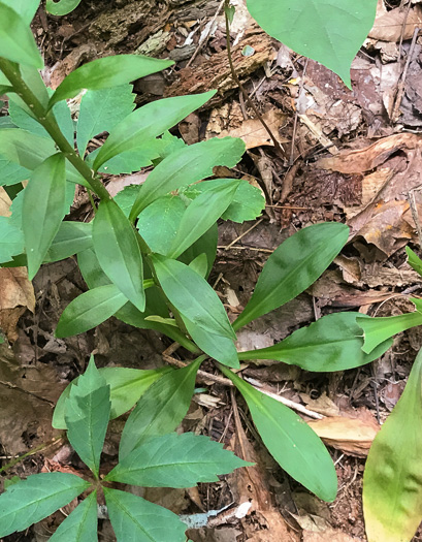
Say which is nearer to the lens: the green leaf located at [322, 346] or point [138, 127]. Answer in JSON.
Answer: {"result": "point [138, 127]"}
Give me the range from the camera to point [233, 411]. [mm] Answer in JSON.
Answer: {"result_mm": 408}
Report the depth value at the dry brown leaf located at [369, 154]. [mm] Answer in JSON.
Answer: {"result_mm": 432}
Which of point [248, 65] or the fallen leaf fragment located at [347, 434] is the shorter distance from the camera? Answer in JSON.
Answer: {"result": "fallen leaf fragment located at [347, 434]"}
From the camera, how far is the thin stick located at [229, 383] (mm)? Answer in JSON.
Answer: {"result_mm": 410}
